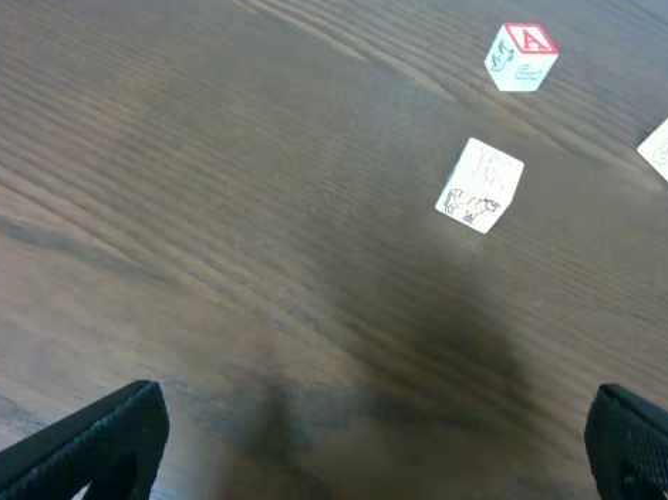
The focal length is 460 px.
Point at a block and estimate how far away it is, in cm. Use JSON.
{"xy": [522, 54], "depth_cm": 28.0}
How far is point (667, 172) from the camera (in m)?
0.294
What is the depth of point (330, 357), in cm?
19.1
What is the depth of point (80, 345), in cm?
17.2
